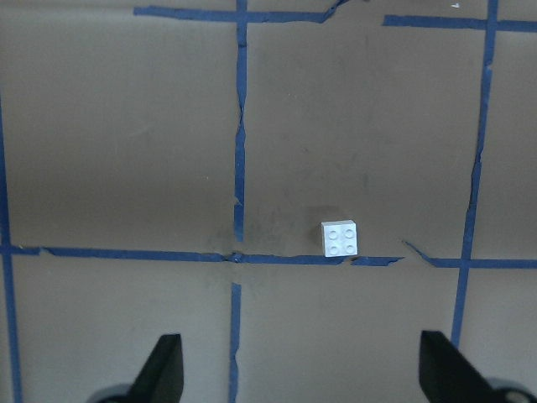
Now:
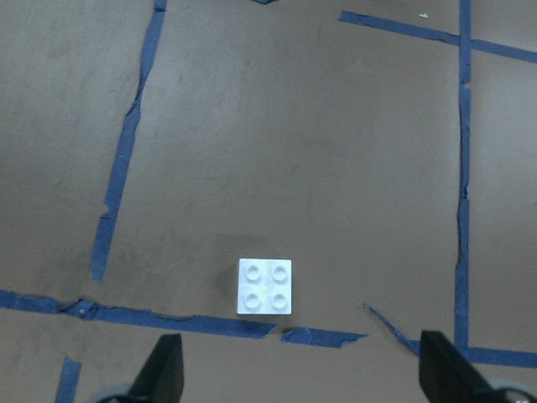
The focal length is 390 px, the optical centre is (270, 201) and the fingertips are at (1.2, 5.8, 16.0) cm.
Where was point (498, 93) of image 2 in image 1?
[516, 70]
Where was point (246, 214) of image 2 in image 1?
[323, 192]
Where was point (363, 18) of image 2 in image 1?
[403, 19]
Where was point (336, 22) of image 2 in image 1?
[381, 27]
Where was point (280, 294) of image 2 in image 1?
[350, 244]
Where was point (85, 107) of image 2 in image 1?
[208, 134]
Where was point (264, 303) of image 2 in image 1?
[340, 250]
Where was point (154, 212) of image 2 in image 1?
[266, 198]
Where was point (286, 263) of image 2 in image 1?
[353, 226]
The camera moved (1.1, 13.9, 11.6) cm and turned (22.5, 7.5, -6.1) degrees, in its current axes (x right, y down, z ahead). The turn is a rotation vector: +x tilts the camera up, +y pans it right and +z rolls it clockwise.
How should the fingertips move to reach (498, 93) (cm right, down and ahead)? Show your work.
Same point in image 1: (516, 70)
Lens distortion: small
Corrected for the turn = (516, 70) rotated by (-22.5, -7.5, 6.1) degrees = (445, 252)
Parallax in y = 252 − 93 = 159 px
Pixels from centre = 252 − 201 = 51 px
Depth = (focal length × move down − pixels from centre × move ahead) ÷ parallax = (390 × 13.9 − 51 × 11.6) ÷ 159 = (5421 − 591.6) ÷ 159 = 4829.4 ÷ 159 = 30.4 cm
Right of the camera = (x − centre x) × depth ÷ focal length = (498 − 270) × 30.4 ÷ 390 = 17.8 cm
Down from the camera = (y − centre y) × depth ÷ focal length = (93 − 201) × 30.4 ÷ 390 = -8.4 cm
Offset = (right, down, depth) − fingertips = (17.8, -8.4, 30.4) − (1.2, 5.8, 16.0) = (16.6, -14.2, 14.4) cm
Is that point where the fingertips would close? no
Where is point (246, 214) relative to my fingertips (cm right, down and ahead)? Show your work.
Same point in image 1: (323, 192)
Lens distortion: small
Corrected for the turn = (323, 192) rotated by (-22.5, -7.5, 6.1) degrees = (265, 355)
Parallax in y = 355 − 214 = 141 px
Pixels from centre = 355 − 201 = 154 px
Depth = (focal length × move down − pixels from centre × move ahead) ÷ parallax = (390 × 13.9 − 154 × 11.6) ÷ 141 = (5421 − 1786.4) ÷ 141 = 3634.6 ÷ 141 = 25.8 cm
Right of the camera = (x − centre x) × depth ÷ focal length = (246 − 270) × 25.8 ÷ 390 = -1.6 cm
Down from the camera = (y − centre y) × depth ÷ focal length = (214 − 201) × 25.8 ÷ 390 = 0.9 cm
Offset = (right, down, depth) − fingertips = (-1.6, 0.9, 25.8) − (1.2, 5.8, 16.0) = (-2.8, -4.9, 9.8) cm
Is that point where the fingertips would close? no
